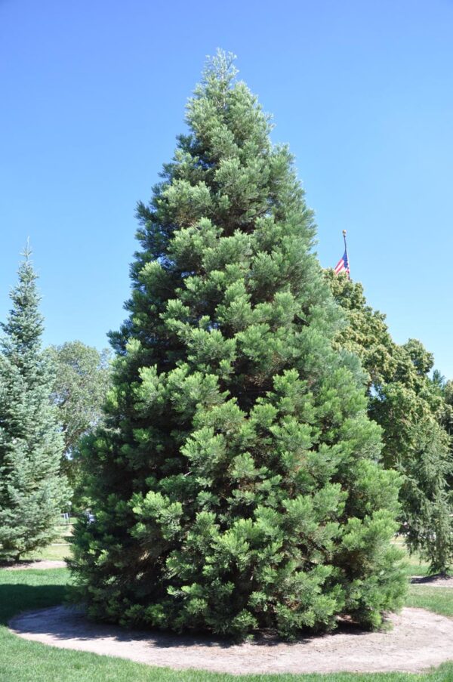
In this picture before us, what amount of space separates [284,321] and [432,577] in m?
9.46

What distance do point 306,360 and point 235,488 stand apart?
83.9 inches

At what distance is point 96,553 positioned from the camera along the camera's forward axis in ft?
25.7

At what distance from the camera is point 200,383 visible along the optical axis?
7406 millimetres

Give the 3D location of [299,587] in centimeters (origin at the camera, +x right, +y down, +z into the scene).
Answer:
(92, 311, 659)

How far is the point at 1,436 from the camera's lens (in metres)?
17.9

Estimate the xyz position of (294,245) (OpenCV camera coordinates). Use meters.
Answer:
(1.07, -1.53, 8.29)

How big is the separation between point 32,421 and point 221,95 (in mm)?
13177

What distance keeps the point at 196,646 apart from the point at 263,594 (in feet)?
3.67

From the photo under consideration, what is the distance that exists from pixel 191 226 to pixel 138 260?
3.71ft

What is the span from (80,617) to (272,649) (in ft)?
12.3

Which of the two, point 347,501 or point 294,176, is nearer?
point 347,501

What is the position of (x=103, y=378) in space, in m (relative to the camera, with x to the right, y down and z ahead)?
(-8.95, 2.68, 37.78)

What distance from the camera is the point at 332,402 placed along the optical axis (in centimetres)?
753

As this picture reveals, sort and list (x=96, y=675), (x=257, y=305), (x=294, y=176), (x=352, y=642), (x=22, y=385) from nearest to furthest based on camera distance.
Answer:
(x=96, y=675)
(x=352, y=642)
(x=257, y=305)
(x=294, y=176)
(x=22, y=385)

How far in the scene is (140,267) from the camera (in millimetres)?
9250

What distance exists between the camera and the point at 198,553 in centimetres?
695

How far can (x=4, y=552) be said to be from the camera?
17250 millimetres

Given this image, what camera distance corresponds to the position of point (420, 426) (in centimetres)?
1900

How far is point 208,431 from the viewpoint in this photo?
23.0 feet

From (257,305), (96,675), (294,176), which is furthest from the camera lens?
(294,176)

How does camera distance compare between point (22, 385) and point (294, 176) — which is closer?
point (294, 176)

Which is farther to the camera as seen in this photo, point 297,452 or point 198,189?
point 198,189
